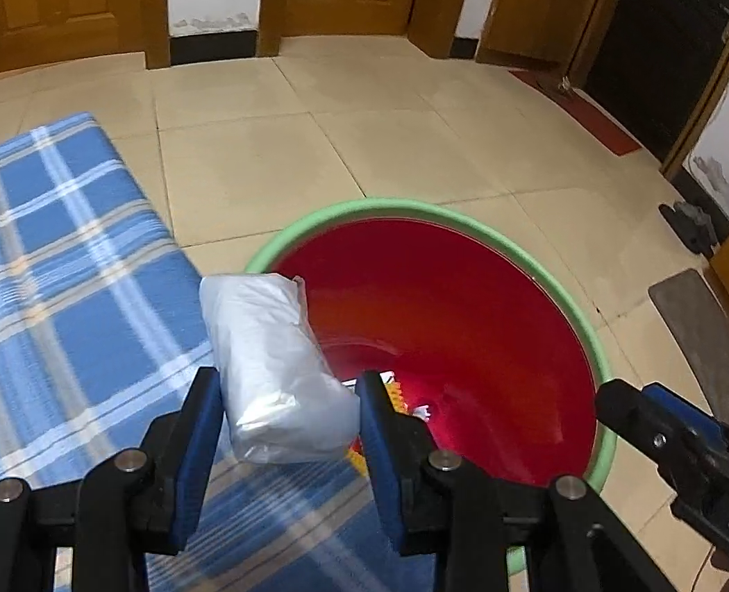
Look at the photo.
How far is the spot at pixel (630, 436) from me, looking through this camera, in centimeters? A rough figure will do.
About 14 cm.
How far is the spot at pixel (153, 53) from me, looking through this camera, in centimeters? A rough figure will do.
About 129 cm.
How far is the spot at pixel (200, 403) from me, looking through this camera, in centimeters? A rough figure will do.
About 9 cm.
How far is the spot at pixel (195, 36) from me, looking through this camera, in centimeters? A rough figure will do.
About 130 cm.
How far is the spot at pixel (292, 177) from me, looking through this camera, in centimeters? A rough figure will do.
About 109 cm.
